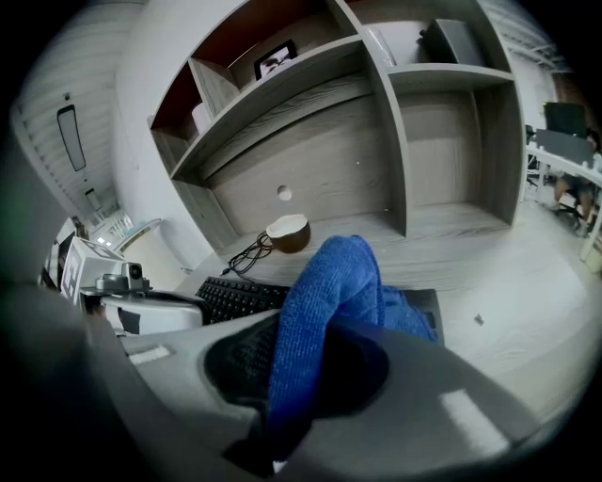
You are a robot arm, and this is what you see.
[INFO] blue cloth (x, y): (332, 278)
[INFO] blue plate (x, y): can't see any blue plate
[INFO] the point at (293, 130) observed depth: 0.31 m
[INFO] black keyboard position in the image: (237, 297)
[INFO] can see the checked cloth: no
